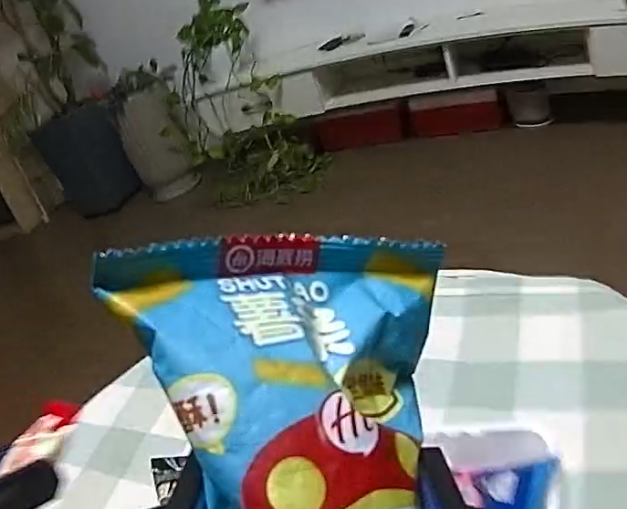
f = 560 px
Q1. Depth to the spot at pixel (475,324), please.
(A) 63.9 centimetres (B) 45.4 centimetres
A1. B

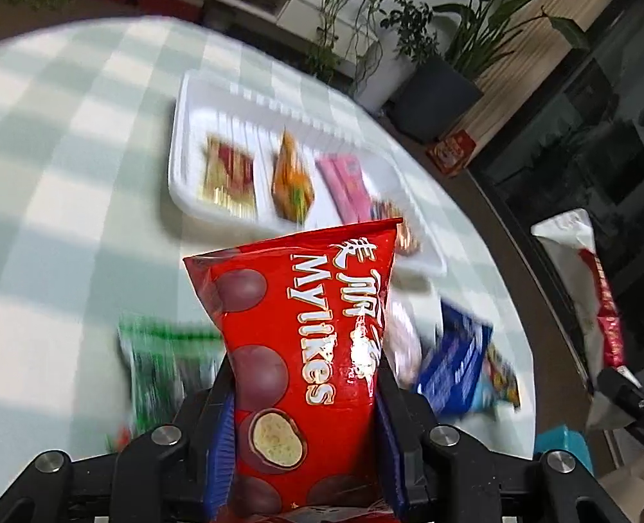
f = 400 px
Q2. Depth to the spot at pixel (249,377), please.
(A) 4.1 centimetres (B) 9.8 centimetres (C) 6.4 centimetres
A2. B

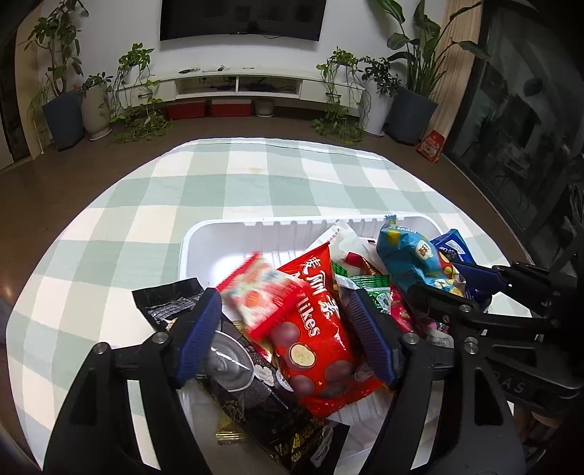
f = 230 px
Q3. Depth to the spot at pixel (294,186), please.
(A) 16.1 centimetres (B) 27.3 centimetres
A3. B

